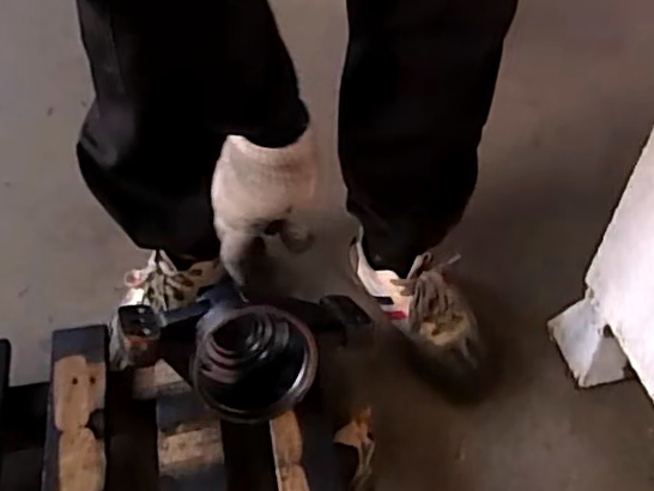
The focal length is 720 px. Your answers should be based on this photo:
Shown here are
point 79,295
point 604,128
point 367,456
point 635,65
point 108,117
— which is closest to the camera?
point 108,117

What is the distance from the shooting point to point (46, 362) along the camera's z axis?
837 mm

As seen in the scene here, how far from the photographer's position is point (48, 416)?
689 mm

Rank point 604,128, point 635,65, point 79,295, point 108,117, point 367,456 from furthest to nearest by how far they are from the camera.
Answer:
point 635,65, point 604,128, point 79,295, point 367,456, point 108,117

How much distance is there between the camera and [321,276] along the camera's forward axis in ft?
2.99

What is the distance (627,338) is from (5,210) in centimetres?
79.8

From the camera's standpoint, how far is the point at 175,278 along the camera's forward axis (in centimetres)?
81.3

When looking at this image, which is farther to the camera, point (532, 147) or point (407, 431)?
point (532, 147)

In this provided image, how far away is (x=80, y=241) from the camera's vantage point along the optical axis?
0.95 m

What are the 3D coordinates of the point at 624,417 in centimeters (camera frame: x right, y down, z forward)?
(33.2, 19.2, 80.7)

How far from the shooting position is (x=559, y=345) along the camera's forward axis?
0.86 metres

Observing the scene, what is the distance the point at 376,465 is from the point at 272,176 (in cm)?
36.2

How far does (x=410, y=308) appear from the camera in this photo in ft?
2.66

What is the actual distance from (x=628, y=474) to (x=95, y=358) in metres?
0.57

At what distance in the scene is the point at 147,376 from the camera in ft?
2.50

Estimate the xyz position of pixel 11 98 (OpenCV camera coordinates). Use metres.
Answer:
(-0.493, -0.229, 1.129)

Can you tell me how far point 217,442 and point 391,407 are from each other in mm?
220

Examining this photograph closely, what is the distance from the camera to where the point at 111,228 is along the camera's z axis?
3.070ft

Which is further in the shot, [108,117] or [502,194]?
[502,194]

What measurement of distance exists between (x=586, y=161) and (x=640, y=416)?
0.37m

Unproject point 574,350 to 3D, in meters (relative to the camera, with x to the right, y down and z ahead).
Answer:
(0.285, 0.121, 0.834)

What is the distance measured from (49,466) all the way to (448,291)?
1.479 ft
